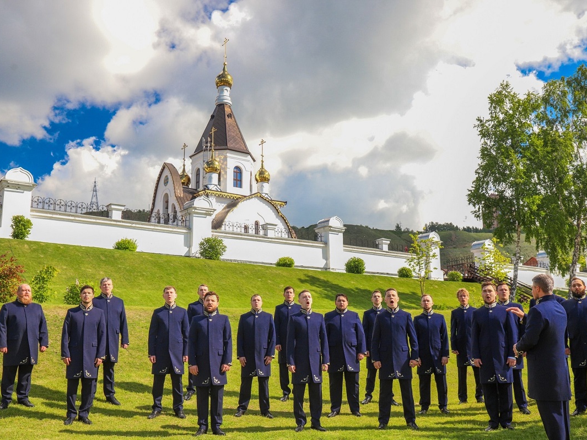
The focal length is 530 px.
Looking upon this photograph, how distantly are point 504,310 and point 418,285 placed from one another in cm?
2319

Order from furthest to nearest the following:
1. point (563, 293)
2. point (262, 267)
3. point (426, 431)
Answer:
point (563, 293)
point (262, 267)
point (426, 431)

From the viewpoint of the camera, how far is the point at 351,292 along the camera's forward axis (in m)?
26.2

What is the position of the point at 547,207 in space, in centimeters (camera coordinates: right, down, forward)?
(1206, -60, 2503)

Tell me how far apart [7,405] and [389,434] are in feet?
19.8

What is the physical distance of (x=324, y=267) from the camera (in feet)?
102

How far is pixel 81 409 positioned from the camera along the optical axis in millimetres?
8119

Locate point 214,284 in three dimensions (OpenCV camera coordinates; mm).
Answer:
(-3332, 2732, 22245)

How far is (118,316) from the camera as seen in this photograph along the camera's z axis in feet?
31.4

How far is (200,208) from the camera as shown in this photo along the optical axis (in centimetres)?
2704

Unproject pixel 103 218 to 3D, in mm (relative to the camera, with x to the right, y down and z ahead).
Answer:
(-9011, -77, 25227)

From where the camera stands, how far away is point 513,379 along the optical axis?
8473 mm

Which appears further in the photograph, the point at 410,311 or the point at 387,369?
the point at 410,311

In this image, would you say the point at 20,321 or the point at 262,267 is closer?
the point at 20,321

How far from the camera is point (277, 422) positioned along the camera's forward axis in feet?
27.6

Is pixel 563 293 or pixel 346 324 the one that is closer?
pixel 346 324

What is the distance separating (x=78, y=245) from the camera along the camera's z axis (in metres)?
23.8

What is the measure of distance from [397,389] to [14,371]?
7.82 metres

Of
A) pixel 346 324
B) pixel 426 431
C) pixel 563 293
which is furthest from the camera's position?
pixel 563 293

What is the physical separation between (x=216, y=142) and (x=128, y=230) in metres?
22.4

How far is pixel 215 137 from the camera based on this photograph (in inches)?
1855

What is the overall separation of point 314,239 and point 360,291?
634cm

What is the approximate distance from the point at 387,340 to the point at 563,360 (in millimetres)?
2957
